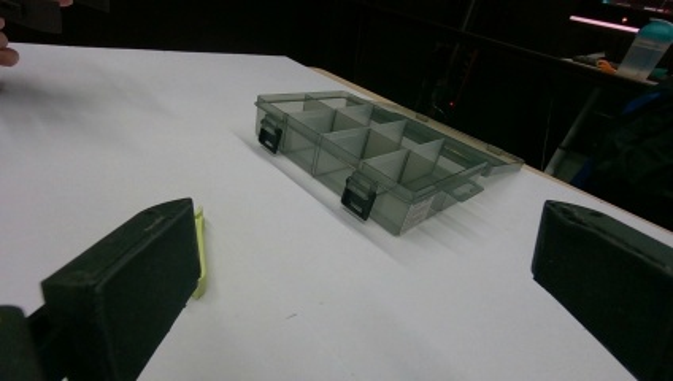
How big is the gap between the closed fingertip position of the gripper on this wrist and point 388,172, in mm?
191

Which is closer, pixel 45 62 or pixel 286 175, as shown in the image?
pixel 286 175

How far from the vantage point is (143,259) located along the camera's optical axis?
0.211 ft

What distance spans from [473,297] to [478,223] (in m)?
0.098

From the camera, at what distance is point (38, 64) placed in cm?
40.3

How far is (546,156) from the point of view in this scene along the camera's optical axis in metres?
1.760

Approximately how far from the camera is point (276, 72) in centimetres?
59.7

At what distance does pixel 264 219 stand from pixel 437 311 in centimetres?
12.8

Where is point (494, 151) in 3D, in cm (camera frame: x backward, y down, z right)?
(-45.3, -5.0, 20.9)

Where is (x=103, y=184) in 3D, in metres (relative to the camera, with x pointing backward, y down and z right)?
(-0.240, -0.003, -0.163)

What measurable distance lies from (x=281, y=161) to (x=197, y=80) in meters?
0.243

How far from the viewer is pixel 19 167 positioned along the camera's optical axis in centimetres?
23.7

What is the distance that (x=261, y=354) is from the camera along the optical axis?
0.158 meters

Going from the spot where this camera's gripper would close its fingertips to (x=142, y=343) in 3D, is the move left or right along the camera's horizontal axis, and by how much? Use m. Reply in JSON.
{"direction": "left", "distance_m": 0.045}

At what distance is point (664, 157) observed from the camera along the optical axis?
703mm

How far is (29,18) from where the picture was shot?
25.1cm

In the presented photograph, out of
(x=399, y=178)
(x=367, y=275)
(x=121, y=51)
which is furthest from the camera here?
(x=121, y=51)

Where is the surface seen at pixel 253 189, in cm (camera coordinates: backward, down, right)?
(-27.3, 0.0, -6.5)

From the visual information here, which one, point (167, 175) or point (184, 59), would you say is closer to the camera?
point (167, 175)

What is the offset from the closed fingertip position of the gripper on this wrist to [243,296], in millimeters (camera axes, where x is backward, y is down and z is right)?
(-72, 50, -58)

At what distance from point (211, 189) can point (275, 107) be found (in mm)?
103

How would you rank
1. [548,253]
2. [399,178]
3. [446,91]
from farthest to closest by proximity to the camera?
[446,91] → [399,178] → [548,253]

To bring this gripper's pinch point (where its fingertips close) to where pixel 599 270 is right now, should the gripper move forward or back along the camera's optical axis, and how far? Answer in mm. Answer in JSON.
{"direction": "back", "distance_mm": 44}

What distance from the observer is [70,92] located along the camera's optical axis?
357 mm

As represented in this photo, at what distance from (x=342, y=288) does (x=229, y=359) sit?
0.074 meters

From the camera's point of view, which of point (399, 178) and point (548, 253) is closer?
point (548, 253)

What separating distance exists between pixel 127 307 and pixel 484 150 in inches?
18.46
